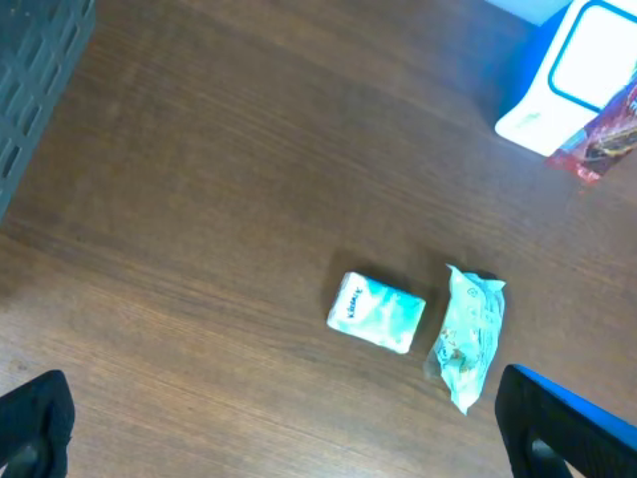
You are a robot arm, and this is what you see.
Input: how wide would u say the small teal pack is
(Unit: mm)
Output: approximately 53 millimeters
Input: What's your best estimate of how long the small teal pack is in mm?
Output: approximately 77 millimeters
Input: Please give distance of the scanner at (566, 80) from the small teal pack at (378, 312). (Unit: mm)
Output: approximately 275 millimeters
